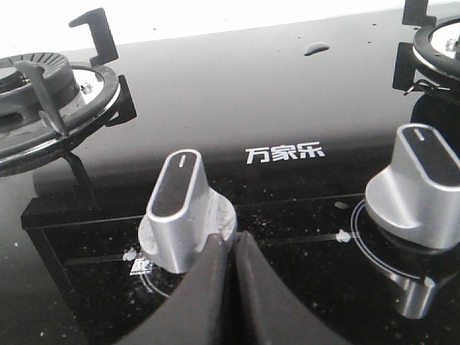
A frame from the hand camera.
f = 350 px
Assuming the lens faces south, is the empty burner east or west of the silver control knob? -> east
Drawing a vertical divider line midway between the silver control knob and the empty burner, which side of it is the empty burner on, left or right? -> left
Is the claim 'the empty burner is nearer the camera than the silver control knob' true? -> no
